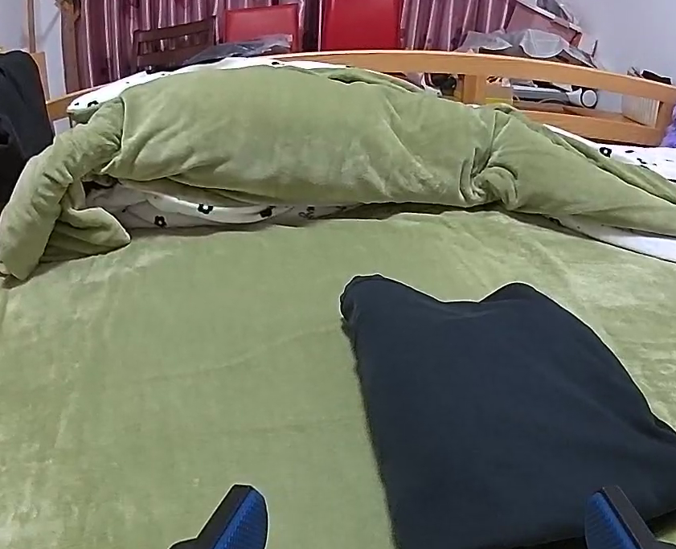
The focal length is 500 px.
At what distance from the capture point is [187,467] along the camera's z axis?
0.413 metres

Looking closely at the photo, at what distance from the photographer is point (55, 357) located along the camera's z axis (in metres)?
0.574

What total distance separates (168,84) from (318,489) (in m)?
0.729

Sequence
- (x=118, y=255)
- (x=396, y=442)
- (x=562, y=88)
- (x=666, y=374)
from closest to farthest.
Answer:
(x=396, y=442), (x=666, y=374), (x=118, y=255), (x=562, y=88)

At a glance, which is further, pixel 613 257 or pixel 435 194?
pixel 435 194

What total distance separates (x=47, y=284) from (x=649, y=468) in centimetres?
87.9

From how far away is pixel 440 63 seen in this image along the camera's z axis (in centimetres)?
114.7

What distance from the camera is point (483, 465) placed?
1.023ft

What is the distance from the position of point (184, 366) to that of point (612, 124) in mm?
1433

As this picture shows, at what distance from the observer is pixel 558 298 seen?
621 millimetres

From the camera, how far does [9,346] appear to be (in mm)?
606

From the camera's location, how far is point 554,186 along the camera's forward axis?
2.610ft

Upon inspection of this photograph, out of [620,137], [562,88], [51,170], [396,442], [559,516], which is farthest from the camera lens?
[562,88]

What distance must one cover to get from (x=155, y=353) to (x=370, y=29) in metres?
2.011

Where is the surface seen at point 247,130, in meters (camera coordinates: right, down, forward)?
(-0.151, -0.235, 0.773)

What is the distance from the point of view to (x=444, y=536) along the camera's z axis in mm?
276

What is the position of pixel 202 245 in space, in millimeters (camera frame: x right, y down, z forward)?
(-225, -53, 806)

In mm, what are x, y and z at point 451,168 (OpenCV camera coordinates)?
(193, -191, 846)

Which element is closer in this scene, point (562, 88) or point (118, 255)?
point (118, 255)

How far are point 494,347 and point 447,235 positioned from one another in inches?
15.53

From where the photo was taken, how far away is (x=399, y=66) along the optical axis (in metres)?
1.139

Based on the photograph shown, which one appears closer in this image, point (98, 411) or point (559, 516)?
point (559, 516)

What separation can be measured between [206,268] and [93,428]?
329 millimetres
